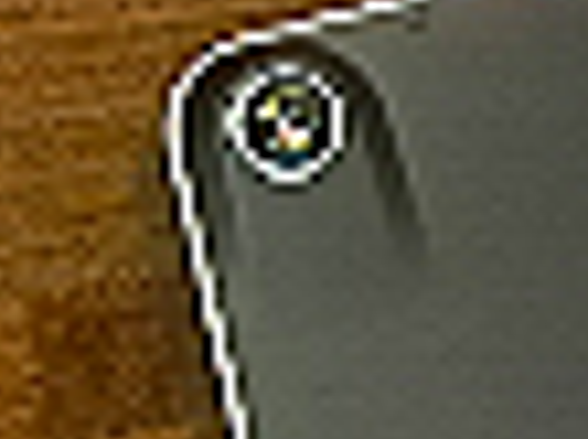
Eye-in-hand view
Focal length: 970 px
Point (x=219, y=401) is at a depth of 46 cm.
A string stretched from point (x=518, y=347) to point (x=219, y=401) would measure 14 cm.
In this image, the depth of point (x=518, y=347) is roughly 46 cm.
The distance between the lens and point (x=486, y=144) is 49 cm.
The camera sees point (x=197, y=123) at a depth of 50 cm.
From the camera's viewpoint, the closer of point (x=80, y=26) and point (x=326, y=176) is point (x=326, y=176).
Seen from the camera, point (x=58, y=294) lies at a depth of 68 cm.
